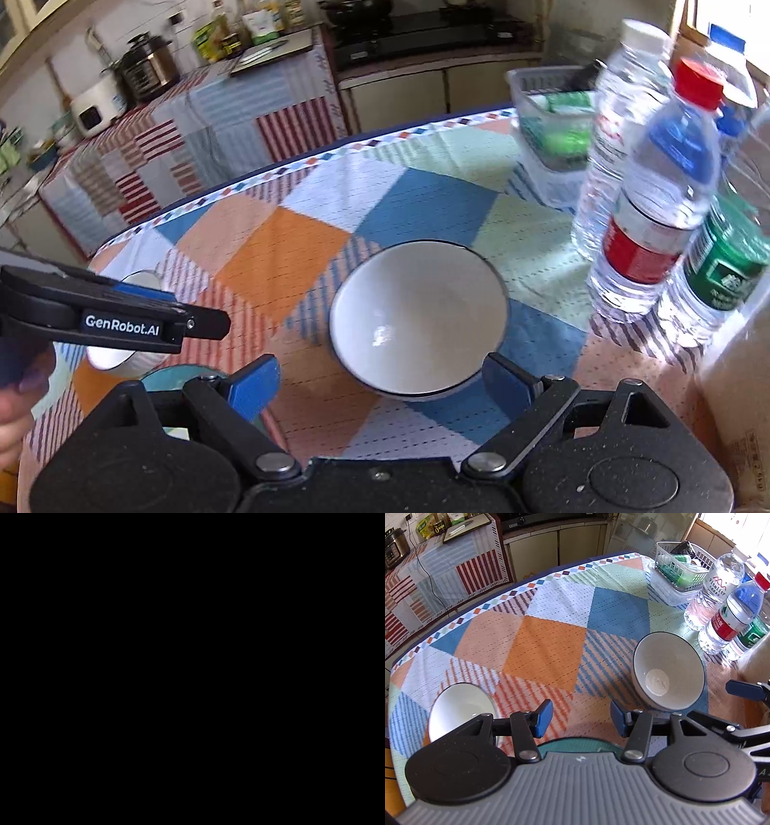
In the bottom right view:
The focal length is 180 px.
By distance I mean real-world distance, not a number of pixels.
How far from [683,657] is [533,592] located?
1.067ft

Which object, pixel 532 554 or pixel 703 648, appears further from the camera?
pixel 532 554

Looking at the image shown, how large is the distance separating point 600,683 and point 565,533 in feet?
3.670

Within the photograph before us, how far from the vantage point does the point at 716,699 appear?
265 millimetres

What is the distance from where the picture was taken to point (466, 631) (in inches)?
12.49

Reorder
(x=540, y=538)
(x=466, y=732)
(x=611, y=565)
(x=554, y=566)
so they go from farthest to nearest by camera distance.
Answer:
1. (x=554, y=566)
2. (x=540, y=538)
3. (x=611, y=565)
4. (x=466, y=732)

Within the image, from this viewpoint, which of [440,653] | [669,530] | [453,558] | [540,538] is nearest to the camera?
[440,653]

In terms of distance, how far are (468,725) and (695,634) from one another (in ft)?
1.347

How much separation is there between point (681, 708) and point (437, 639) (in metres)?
0.475

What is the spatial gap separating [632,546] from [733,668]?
0.845m

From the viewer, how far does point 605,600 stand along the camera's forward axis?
0.361 metres

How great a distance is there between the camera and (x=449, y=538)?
1.821 ft

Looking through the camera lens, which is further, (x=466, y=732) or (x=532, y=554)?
(x=532, y=554)

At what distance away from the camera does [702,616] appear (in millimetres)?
292

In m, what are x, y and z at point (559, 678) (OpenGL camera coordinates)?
(-0.031, -0.026, -0.280)

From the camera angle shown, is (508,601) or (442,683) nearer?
(442,683)

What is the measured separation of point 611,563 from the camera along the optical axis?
43.2 cm

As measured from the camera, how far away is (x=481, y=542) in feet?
2.324

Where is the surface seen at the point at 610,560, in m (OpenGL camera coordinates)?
(0.086, 0.282, -0.440)

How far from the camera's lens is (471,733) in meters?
0.075

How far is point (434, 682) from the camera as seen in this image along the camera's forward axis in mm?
262

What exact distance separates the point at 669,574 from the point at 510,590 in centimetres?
35.5

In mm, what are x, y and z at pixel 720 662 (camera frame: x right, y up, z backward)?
(305, -3, -300)
